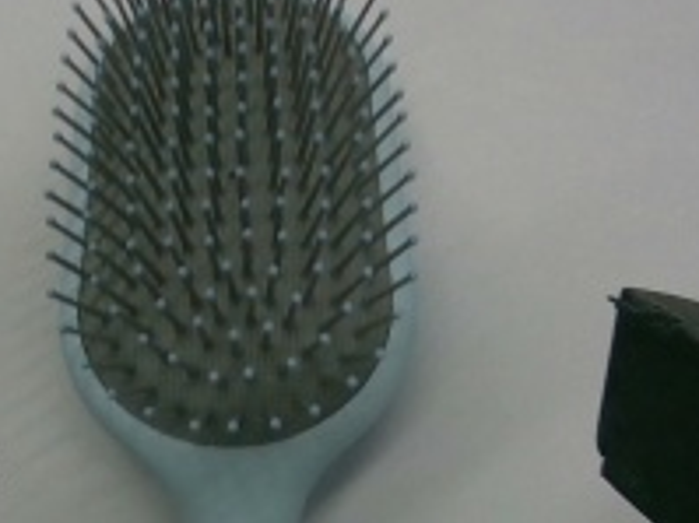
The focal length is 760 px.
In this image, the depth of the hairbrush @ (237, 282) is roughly 13.3 cm.
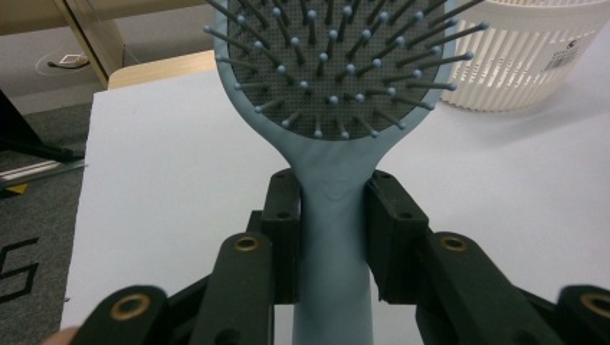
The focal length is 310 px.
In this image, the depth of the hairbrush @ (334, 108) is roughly 8.3 cm.
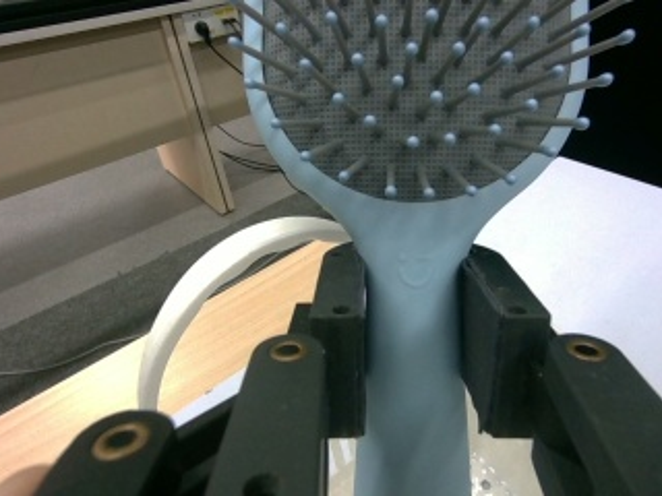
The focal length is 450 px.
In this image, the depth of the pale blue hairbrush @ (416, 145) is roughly 8.3 cm.
